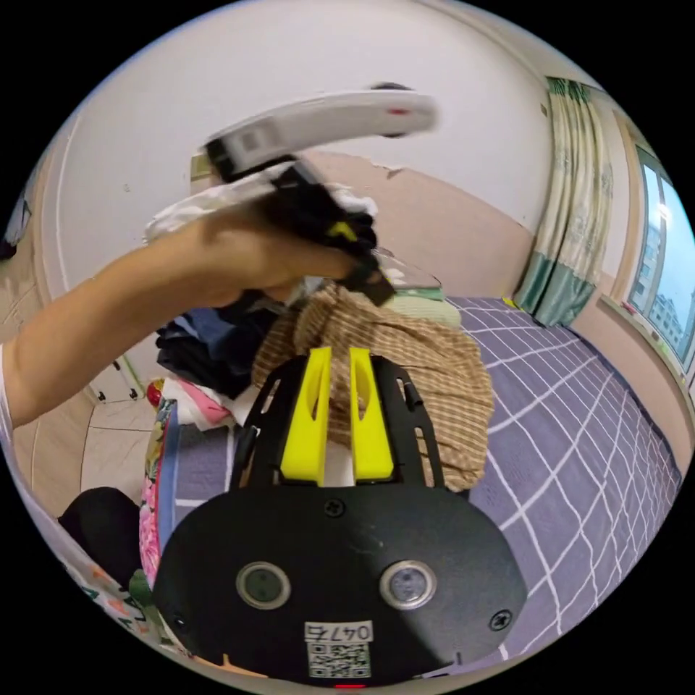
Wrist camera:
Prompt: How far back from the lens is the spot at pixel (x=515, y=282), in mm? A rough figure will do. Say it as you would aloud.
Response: one thousand two hundred forty millimetres

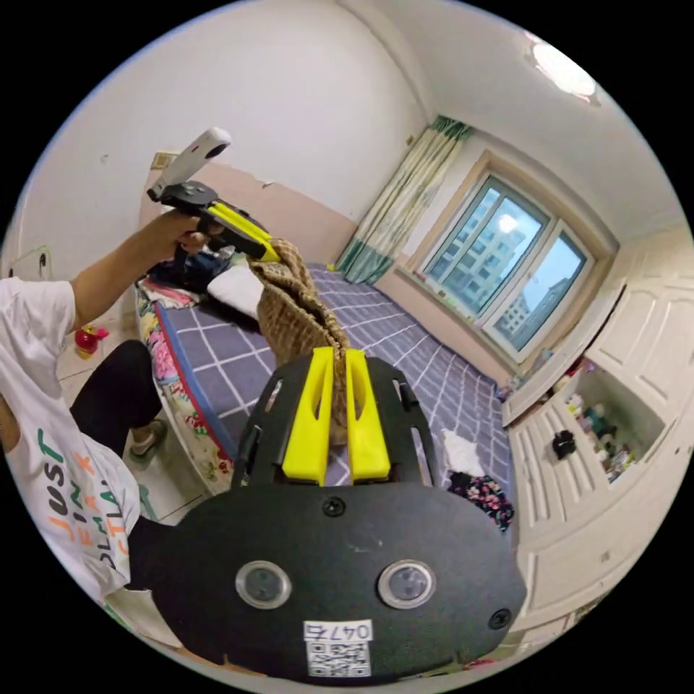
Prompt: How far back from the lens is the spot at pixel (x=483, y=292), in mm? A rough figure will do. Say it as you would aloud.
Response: two thousand forty-six millimetres

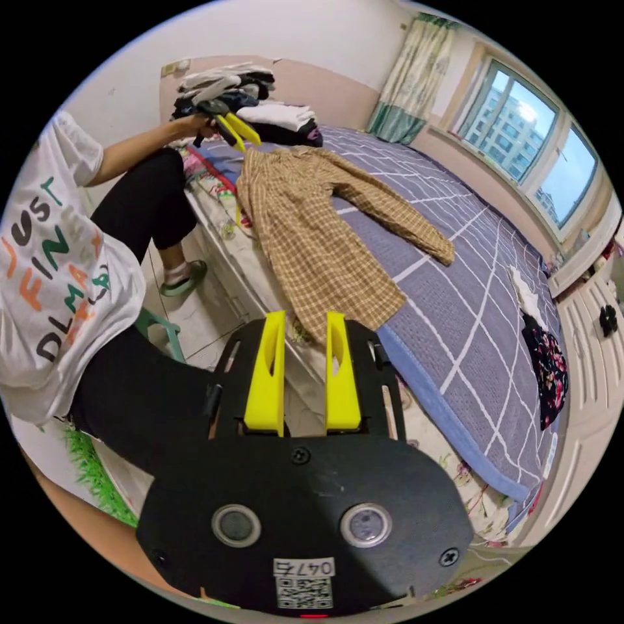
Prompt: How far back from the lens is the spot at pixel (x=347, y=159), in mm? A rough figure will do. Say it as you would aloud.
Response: six hundred three millimetres

